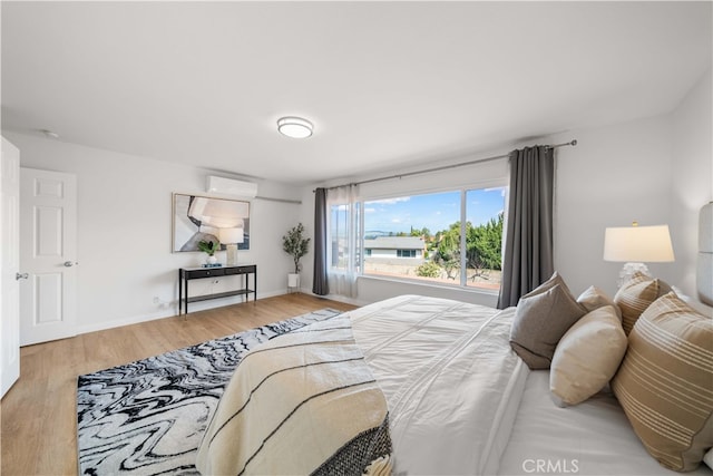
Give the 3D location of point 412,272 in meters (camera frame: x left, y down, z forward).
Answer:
(-0.95, 0.58, 4.48)

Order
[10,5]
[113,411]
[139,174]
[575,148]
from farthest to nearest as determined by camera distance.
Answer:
[139,174]
[575,148]
[113,411]
[10,5]

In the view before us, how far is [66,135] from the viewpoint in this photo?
3.06m

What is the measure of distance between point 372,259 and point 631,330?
3944 mm

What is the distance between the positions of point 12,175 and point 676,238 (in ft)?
18.6

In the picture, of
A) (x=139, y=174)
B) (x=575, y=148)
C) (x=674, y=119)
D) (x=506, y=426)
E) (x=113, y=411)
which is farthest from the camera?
(x=139, y=174)

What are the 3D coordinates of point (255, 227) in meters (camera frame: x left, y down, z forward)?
(2.00, -0.20, 5.28)

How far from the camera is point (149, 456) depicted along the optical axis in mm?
1516

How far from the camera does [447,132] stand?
2924 millimetres

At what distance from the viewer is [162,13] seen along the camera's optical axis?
1.40 meters

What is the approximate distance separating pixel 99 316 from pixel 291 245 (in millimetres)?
3086

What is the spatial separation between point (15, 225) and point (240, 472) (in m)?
2.86

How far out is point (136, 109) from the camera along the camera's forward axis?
8.01ft

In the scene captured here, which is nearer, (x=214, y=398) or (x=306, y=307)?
(x=214, y=398)

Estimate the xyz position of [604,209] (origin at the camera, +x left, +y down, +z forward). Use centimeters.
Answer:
(-257, -30, 276)

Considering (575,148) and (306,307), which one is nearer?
(575,148)

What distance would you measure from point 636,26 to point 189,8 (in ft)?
7.83

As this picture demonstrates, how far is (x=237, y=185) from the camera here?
4.70m

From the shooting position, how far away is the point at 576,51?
1.65 metres

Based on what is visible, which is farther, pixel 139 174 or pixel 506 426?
pixel 139 174

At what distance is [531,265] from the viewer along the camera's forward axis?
9.87ft

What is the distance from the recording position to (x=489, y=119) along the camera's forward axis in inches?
103

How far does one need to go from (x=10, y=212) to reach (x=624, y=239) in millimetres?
4915
